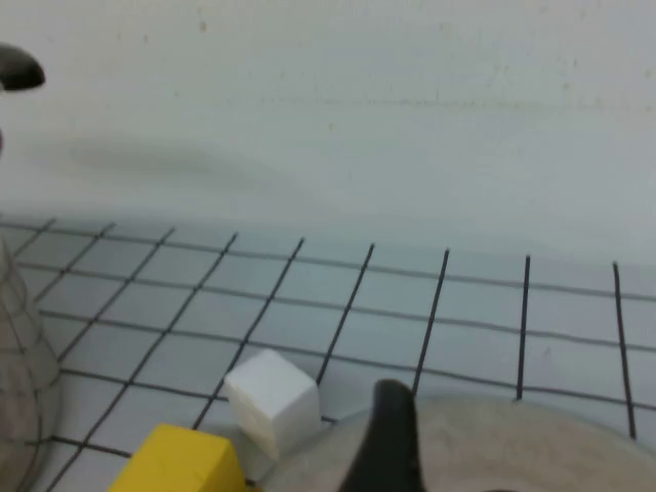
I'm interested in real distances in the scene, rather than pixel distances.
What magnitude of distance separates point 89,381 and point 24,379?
5.6 centimetres

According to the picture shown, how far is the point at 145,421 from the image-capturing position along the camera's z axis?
314mm

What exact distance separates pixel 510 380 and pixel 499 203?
12.1 centimetres

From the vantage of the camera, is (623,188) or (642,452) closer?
(642,452)

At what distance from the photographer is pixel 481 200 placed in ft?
1.284

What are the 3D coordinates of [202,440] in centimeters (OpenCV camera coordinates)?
(-5.0, 7.3, 25.3)

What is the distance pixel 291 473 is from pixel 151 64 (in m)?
0.269

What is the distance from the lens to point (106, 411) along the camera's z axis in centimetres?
32.1

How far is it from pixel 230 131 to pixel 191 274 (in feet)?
0.320

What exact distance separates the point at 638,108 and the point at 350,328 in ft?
0.644

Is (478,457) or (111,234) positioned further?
(111,234)

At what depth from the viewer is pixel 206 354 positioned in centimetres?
35.0

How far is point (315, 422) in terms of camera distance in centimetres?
29.2

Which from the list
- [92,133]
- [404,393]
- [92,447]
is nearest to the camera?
[404,393]

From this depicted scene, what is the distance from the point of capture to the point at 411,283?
0.389 metres

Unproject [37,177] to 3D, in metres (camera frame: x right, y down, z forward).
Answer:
(-0.220, -0.062, 0.477)

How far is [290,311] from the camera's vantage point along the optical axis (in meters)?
0.374

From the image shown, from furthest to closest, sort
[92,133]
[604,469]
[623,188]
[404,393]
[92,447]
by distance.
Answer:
[92,133]
[623,188]
[92,447]
[604,469]
[404,393]

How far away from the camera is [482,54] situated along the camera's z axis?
338mm

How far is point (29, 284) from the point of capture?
1.361 feet

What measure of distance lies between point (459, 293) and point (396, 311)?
0.137ft

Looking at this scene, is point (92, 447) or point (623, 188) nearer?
point (92, 447)

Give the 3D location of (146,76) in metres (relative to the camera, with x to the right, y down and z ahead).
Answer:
(-0.115, -0.117, 0.399)
